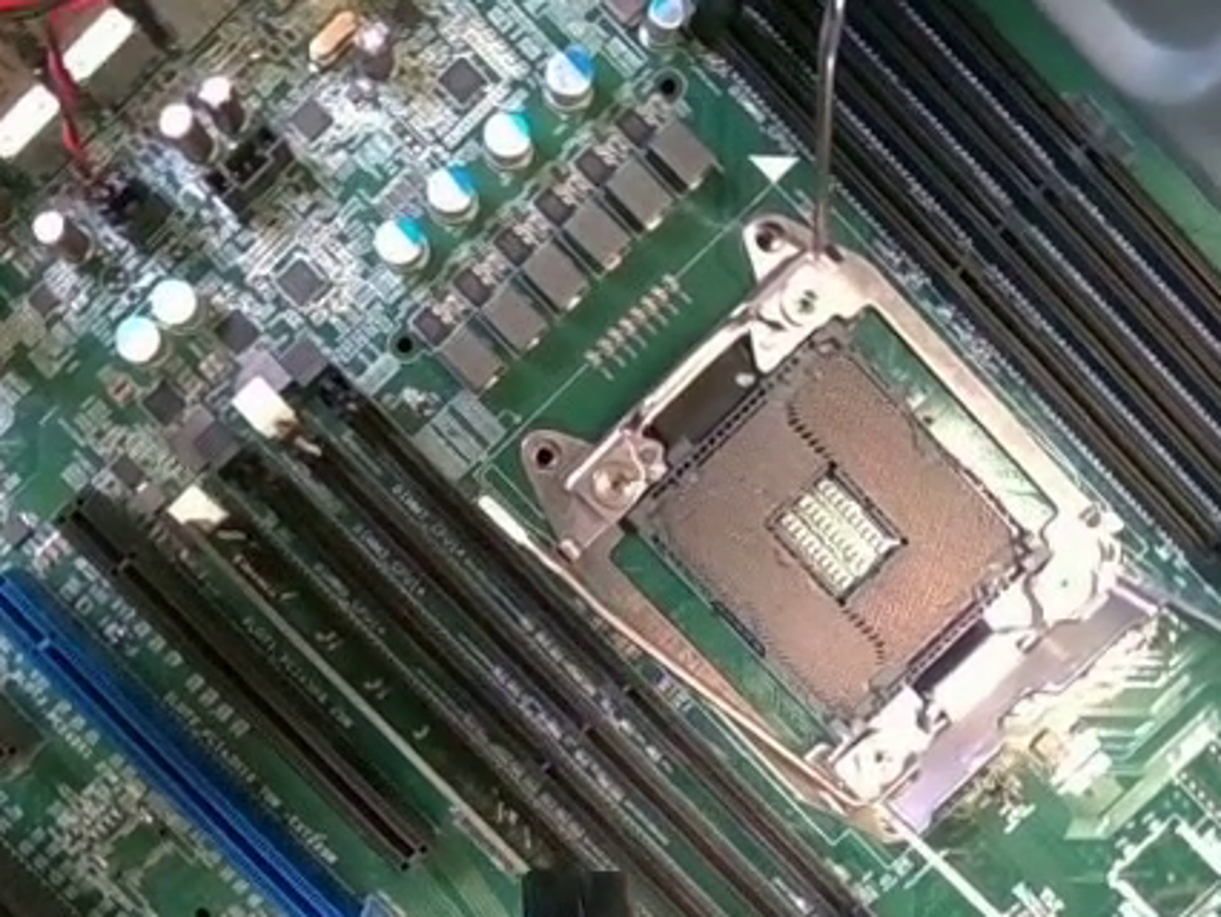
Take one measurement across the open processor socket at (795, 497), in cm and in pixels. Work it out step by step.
Actual size ≈ 8.5 cm
Edges: (675, 370), (1008, 722)
Apparent size = √((1008 − 675)² + (722 − 370)²) = 485 px
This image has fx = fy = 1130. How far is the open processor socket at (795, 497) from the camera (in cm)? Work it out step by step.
Distance from the camera = focal length × actual size ÷ apparent size = 1130 × 8.5 ÷ 485 = 19.8 cm
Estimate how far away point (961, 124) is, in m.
0.20
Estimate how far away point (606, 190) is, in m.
0.20
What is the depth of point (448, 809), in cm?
21.1
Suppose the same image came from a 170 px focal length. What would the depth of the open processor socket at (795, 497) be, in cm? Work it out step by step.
Distance from the camera = focal length × actual size ÷ apparent size = 170 × 8.5 ÷ 485 = 3.0 cm
